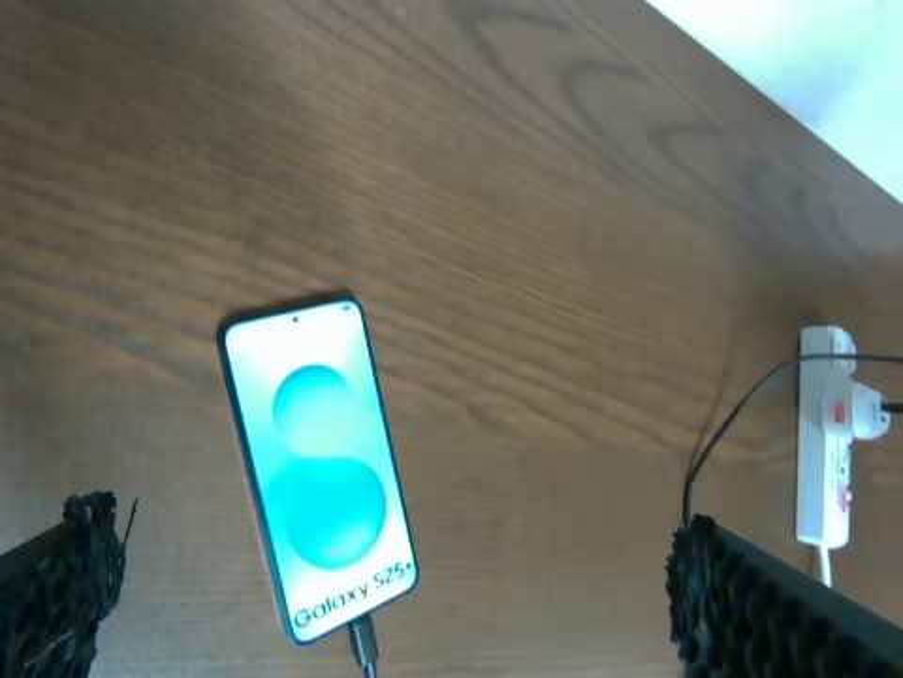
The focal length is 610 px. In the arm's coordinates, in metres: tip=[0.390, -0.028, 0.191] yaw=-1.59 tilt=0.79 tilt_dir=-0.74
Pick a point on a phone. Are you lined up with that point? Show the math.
Phone: pixel (298, 356)
Where the gripper would land if lowered vertically: (131, 458)
Error right in the image ≈ 0.070 m
Error up in the image ≈ 0.047 m
Image right, in the arm's axes = (cos(yaw), sin(yaw)) = (cos(-1.59), sin(-1.59)) = (-0.019, -1.000)
Image up, in the arm's axes = (-sin(yaw), cos(yaw)) = (1.000, -0.019)
Move = error right × image right + error up × image up = 0.070 × (-0.019, -1.000) + 0.047 × (1.000, -0.019) = (0.046, -0.071) m
New position = tip + move = (0.390, -0.028) + (0.046, -0.071) = (0.436, -0.099) m
Length of the move = √(0.046² + (-0.071)²) = 0.085 m
Lined up (within 0.02 m)? 0.085 ≥ 0.02, so no
